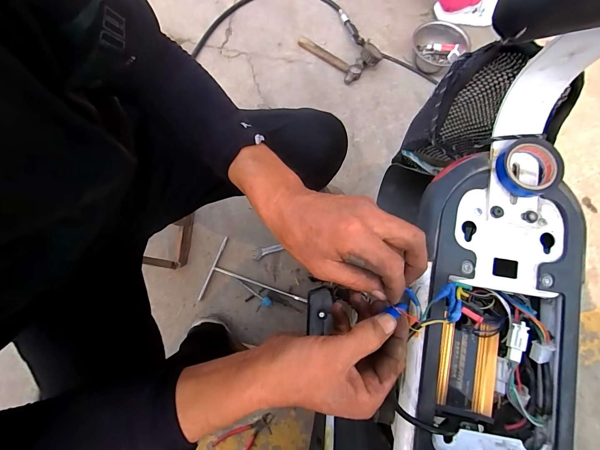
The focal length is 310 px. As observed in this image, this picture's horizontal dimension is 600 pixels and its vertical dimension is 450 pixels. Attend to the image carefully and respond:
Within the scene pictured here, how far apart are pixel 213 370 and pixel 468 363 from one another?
26.2 cm

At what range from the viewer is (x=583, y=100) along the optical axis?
1.002 m

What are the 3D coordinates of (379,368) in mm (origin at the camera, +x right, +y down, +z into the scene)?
(63, 114, 246)

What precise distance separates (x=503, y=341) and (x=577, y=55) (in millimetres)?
277

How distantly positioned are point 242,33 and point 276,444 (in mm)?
1273

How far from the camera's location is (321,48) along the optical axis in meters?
1.060

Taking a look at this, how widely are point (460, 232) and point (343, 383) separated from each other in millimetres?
196

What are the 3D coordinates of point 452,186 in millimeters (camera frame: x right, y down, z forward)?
(159, -40, 321)

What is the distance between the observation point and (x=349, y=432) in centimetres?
46.7

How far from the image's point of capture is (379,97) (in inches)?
40.21

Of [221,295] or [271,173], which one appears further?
[221,295]

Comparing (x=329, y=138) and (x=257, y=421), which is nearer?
(x=329, y=138)

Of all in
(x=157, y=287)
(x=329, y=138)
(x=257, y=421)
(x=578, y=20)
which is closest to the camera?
(x=578, y=20)

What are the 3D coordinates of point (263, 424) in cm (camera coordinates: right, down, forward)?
(-9.3, 50.4, 77.6)

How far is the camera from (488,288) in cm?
31.4

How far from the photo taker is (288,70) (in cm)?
106.1

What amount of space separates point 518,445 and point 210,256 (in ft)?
2.506

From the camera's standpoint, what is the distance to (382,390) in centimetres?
23.6

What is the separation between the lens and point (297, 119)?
435 millimetres

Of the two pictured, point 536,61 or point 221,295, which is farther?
point 221,295

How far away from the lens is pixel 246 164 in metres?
0.289

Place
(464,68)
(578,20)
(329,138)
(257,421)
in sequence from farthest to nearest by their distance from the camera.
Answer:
(257,421)
(329,138)
(464,68)
(578,20)

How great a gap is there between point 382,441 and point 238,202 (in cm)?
69.4
